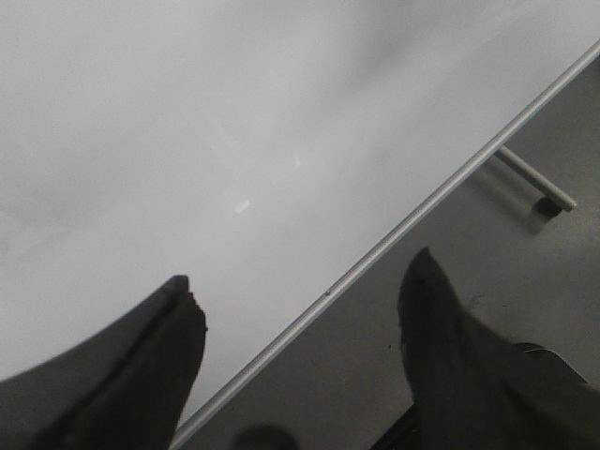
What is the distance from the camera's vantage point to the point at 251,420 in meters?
1.02

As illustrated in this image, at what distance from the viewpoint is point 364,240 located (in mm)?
445

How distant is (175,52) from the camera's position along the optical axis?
0.935 feet

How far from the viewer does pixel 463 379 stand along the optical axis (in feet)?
0.28

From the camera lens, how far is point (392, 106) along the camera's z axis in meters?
0.40

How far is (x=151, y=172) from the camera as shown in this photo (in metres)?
0.30

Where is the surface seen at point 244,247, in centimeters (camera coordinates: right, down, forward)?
(-4.5, 3.4, 36.6)

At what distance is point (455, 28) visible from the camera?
1.336ft

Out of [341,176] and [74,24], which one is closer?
[74,24]

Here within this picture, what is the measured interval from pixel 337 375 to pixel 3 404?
1.06 metres

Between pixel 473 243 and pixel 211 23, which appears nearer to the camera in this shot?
pixel 211 23

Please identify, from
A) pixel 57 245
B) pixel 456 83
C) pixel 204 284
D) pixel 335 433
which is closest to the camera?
pixel 57 245

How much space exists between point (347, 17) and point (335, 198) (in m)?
0.15

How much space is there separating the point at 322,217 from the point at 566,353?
91.6 cm

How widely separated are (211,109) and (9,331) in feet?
0.62

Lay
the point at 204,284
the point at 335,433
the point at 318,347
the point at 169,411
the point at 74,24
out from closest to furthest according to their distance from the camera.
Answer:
the point at 169,411 → the point at 74,24 → the point at 204,284 → the point at 335,433 → the point at 318,347

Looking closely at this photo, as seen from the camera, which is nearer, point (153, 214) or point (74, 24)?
point (74, 24)

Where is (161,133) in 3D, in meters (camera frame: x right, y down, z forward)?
(-0.090, -0.046, 0.298)

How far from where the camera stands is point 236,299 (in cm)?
38.2

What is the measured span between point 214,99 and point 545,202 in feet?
3.67

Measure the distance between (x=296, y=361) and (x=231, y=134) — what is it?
0.84m

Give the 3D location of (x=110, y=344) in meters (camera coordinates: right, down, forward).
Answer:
(-0.034, 0.025, 0.083)

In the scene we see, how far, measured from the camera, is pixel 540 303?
42.90 inches
